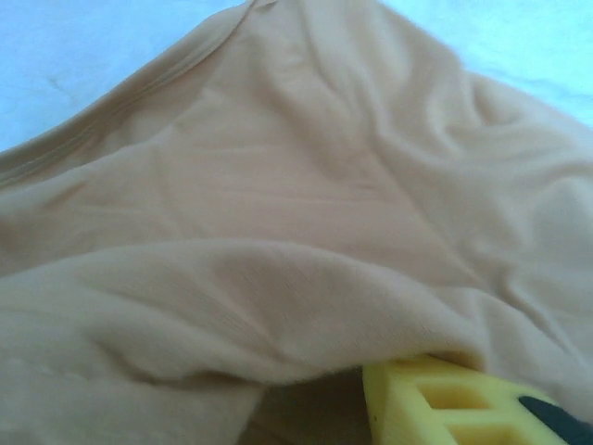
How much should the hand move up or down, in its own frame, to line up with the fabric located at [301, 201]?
Up: 0.022 meters

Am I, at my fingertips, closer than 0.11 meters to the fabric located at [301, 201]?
Yep

